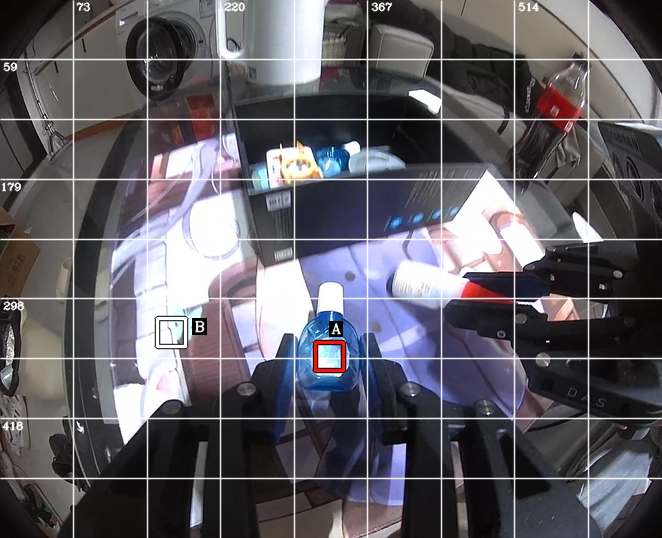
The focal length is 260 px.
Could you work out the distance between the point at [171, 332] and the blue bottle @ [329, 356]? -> About 114 millimeters.
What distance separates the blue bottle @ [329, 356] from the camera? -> The camera is 111 millimeters from the blue bottle @ [329, 356].
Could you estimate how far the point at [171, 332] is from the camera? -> 147 millimeters, roughly.
